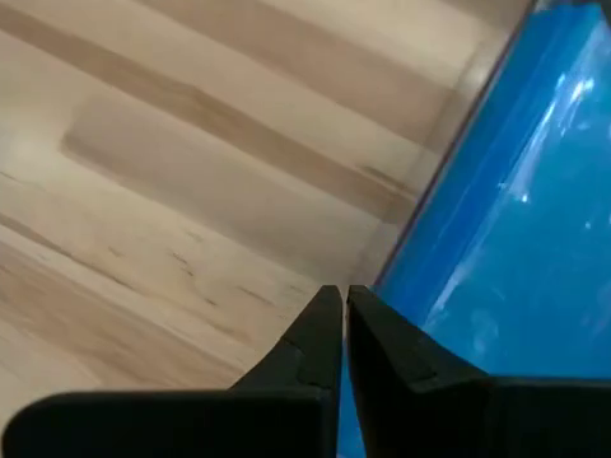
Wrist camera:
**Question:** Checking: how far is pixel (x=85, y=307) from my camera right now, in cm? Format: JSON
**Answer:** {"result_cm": 21.2}

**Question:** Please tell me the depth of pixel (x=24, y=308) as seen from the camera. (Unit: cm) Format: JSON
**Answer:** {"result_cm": 21.2}

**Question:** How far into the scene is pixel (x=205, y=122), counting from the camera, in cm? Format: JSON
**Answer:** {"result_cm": 21.3}

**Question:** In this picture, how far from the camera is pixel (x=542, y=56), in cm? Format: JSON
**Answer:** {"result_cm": 12.0}

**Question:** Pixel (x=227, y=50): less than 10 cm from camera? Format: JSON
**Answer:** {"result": false}

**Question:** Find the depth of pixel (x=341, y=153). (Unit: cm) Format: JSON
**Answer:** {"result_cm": 21.5}

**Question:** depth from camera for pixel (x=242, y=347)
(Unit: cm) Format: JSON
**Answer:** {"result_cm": 21.4}

